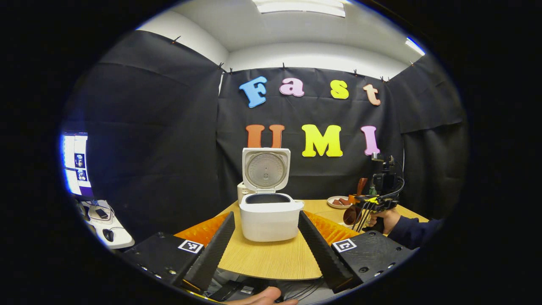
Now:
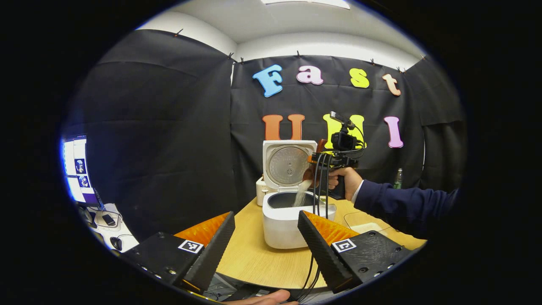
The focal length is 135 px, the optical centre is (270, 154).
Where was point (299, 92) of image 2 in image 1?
[280, 104]
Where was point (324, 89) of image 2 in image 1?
[304, 101]
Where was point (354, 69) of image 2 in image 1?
[335, 80]
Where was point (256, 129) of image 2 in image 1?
[239, 138]
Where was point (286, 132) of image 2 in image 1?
[267, 141]
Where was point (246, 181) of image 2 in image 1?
[228, 184]
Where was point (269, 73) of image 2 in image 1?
[254, 85]
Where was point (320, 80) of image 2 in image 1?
[301, 92]
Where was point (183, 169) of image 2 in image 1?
[172, 171]
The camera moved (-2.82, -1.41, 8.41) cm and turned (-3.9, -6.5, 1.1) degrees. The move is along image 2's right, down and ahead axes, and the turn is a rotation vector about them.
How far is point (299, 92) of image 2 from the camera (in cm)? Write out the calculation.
Match in image 1: (280, 104)
Lens distortion: too large to triangulate
Estimated depth ≈ 92.6 cm
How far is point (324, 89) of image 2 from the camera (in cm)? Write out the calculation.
Match in image 1: (304, 101)
Lens distortion: too large to triangulate
Estimated depth ≈ 88.9 cm
